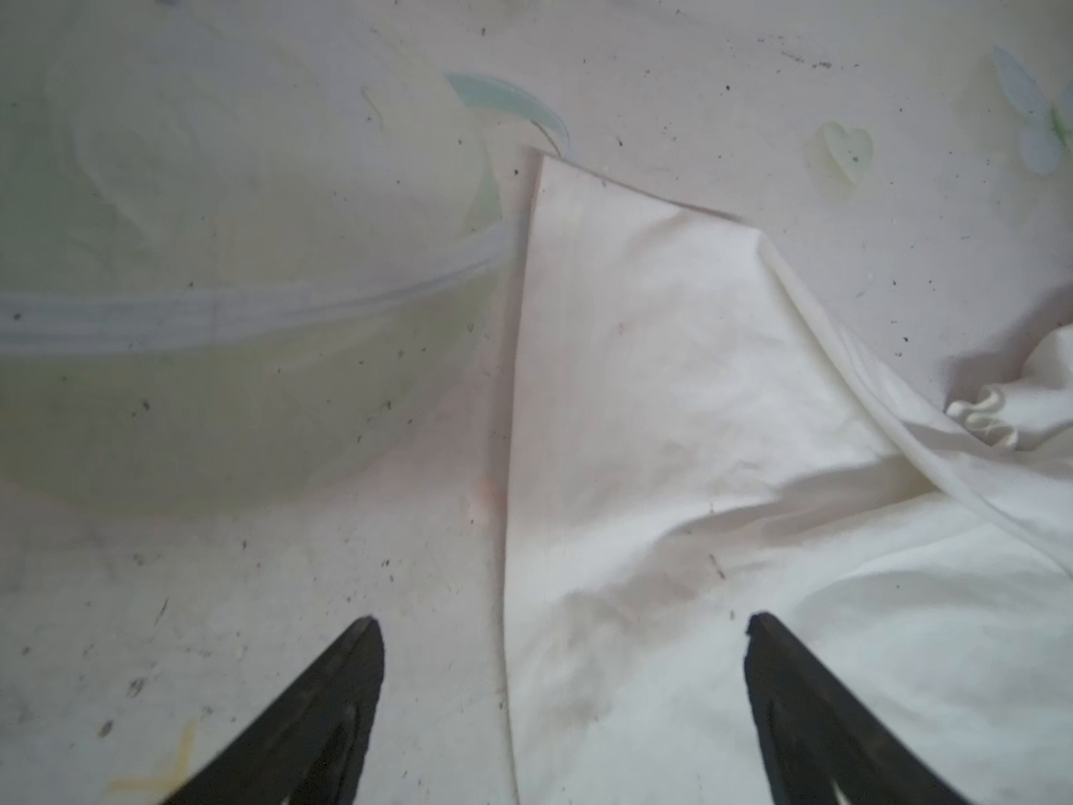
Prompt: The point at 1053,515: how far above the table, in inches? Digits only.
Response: 0.7

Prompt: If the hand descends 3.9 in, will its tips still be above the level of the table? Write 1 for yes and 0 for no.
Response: 0.

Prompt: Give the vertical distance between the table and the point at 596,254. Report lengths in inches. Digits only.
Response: 0.0

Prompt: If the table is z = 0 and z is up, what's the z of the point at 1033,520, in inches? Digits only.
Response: 0.7

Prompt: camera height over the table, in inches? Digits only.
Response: 6.9

